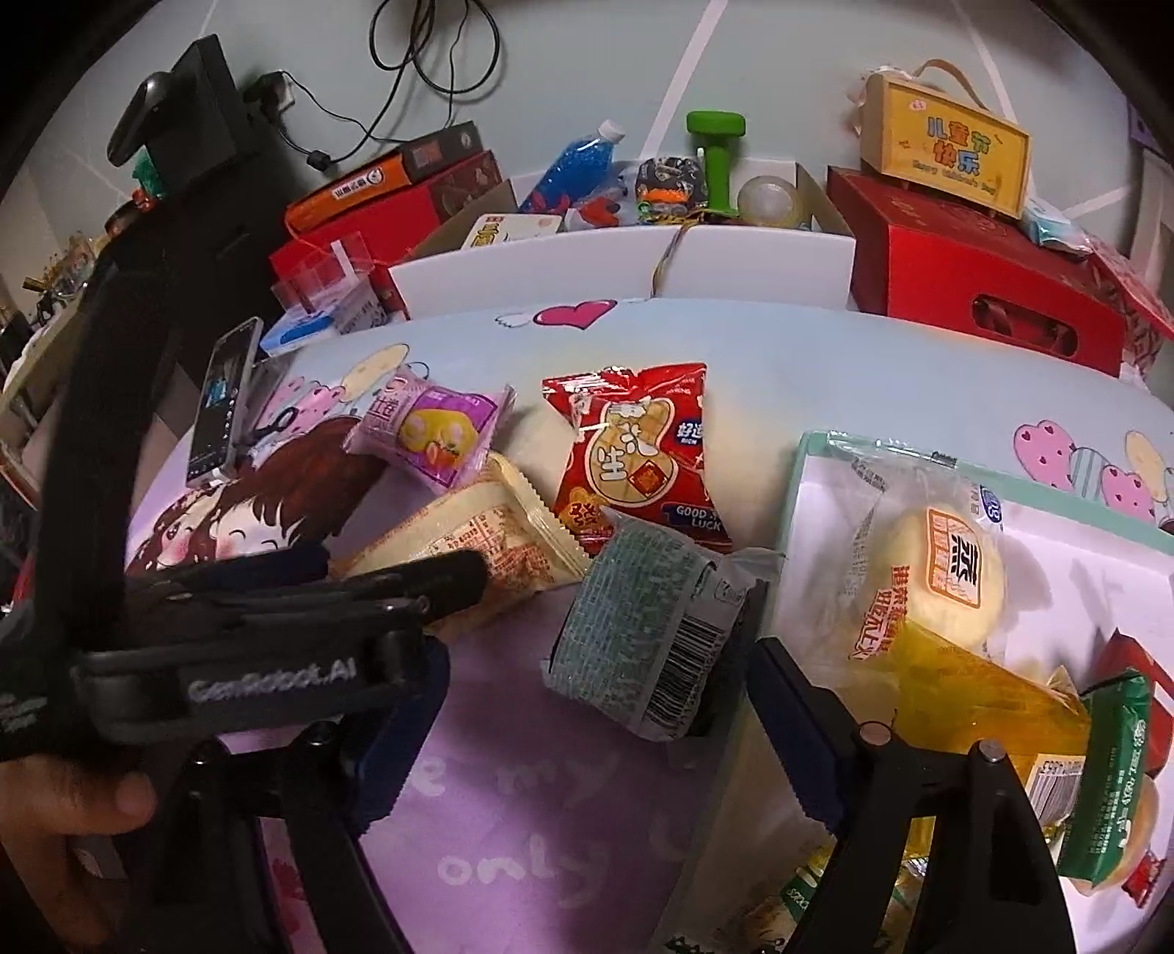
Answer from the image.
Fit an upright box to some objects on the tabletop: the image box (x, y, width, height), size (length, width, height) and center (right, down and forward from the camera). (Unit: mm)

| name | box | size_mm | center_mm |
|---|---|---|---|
| green patterned snack package | [544, 511, 235, 230] | [65, 51, 42] | [22, 48, 136] |

